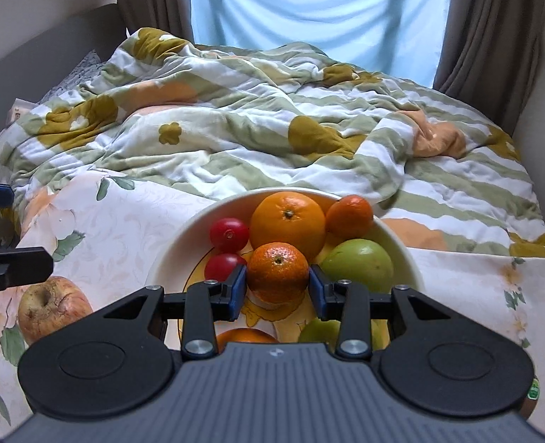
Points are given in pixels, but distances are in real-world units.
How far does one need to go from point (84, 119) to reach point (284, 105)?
68.0 centimetres

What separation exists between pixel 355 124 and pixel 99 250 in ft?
2.112

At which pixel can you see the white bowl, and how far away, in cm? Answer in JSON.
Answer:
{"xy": [173, 254], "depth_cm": 18.9}

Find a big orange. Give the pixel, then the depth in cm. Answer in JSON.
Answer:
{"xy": [288, 220], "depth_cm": 18.0}

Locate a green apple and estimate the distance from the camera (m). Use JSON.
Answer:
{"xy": [359, 264], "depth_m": 0.156}

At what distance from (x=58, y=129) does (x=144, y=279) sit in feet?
2.692

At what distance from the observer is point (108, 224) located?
0.243 metres

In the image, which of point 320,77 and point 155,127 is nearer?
point 155,127

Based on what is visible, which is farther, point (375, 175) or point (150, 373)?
point (375, 175)

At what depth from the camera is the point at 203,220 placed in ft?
0.673

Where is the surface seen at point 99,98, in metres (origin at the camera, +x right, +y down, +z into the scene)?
(-0.594, -0.408, 0.684)

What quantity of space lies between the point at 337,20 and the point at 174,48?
0.782 m

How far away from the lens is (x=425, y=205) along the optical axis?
492mm

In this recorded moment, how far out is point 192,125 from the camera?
600 mm

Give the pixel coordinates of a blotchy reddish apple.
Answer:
[52,307]

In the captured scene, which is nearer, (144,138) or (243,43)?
(144,138)

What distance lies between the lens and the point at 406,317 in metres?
0.069

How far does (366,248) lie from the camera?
161 millimetres

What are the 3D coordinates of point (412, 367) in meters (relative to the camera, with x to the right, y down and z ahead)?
(0.031, 0.033, 0.046)

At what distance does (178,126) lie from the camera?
23.56 inches

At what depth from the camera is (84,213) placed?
252 mm

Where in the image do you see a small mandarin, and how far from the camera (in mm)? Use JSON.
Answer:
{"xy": [277, 271], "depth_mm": 124}
